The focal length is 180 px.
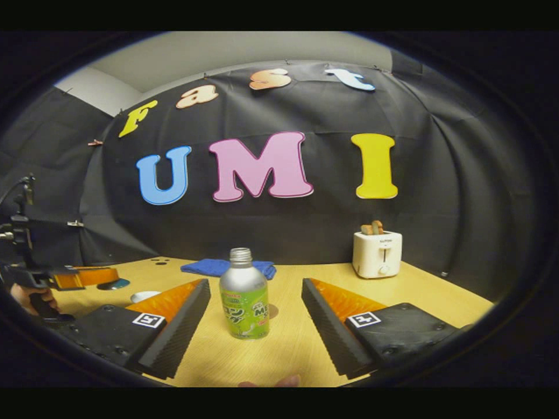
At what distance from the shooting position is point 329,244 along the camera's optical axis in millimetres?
657

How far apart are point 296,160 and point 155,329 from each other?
2.123 feet

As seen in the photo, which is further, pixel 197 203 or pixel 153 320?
pixel 197 203

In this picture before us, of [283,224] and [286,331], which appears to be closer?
[286,331]

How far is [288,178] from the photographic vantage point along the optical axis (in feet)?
2.08

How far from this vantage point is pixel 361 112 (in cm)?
58.0

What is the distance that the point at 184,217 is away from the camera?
0.71m

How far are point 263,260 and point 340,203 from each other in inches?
15.78

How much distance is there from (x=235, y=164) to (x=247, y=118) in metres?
0.24

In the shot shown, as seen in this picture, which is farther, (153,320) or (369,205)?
(369,205)

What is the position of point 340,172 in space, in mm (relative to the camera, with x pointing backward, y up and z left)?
(-619, 159, -231)

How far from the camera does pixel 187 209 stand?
0.71m

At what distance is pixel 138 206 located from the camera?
64.1cm

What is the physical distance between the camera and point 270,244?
26.79 inches

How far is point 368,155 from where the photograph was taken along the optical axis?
59.6 centimetres

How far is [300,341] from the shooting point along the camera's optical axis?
0.23 metres

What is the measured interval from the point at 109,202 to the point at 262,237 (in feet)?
2.54

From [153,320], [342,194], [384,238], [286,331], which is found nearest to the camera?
[153,320]

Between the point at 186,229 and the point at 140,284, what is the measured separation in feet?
1.19

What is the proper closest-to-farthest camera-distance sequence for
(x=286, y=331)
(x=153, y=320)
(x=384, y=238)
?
1. (x=153, y=320)
2. (x=286, y=331)
3. (x=384, y=238)

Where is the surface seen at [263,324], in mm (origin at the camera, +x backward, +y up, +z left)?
(-249, -231, 20)

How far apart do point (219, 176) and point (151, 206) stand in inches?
15.79

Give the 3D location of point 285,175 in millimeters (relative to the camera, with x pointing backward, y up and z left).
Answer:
(-632, 140, -24)
